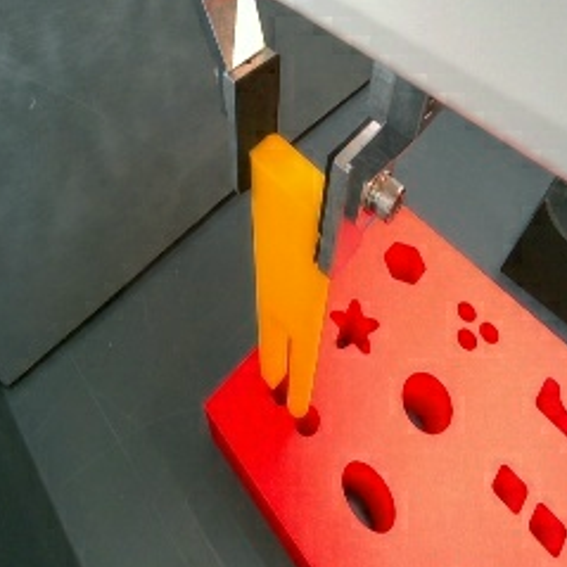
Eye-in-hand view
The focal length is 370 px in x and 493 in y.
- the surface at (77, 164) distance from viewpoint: 319 mm.
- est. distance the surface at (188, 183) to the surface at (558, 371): 345 mm.
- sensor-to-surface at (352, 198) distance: 113 mm.
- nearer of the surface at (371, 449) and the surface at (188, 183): The surface at (371, 449).
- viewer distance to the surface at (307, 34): 450 mm.
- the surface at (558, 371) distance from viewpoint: 286 mm.
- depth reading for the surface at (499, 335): 298 mm.
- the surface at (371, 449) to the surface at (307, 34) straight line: 370 mm.
